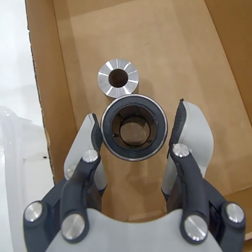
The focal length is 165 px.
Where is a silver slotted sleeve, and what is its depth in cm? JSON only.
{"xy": [118, 76], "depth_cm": 15.6}
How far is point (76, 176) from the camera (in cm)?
7.6
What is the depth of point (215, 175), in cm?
18.2
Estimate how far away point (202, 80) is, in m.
0.198
